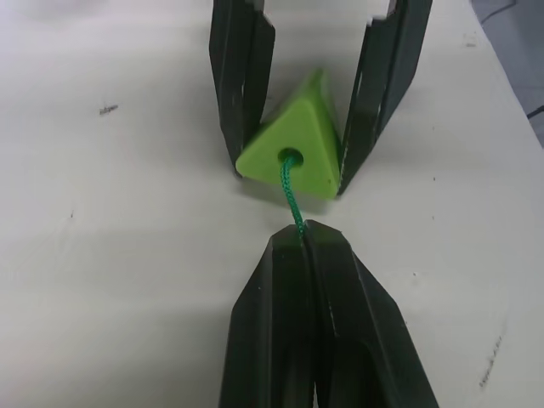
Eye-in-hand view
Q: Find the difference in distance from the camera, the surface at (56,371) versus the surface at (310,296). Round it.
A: In this image, the surface at (56,371) is behind the surface at (310,296) by roughly 2 cm.
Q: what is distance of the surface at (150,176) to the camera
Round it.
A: The distance from the camera to the surface at (150,176) is 12 cm.
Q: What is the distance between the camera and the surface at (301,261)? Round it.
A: From the lens, the surface at (301,261) is about 8 cm away.
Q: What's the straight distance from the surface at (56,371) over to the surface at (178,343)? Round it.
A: Between the surface at (56,371) and the surface at (178,343), the distance is 3 cm.
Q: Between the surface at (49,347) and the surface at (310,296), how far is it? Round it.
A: The distance of the surface at (310,296) from the surface at (49,347) is about 8 cm.
